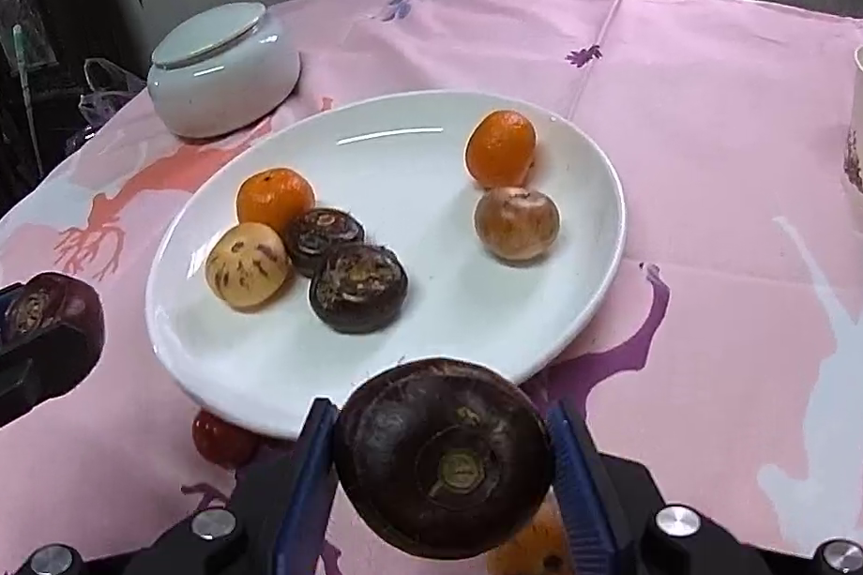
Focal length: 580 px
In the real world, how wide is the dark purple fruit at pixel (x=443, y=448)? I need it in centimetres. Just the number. 3.9
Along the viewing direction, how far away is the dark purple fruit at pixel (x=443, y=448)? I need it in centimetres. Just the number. 10.2
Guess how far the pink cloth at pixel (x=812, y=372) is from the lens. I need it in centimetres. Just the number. 21.7
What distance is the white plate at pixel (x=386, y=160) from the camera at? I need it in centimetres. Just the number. 36.7
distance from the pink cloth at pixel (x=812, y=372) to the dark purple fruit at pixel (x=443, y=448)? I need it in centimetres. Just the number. 20.0
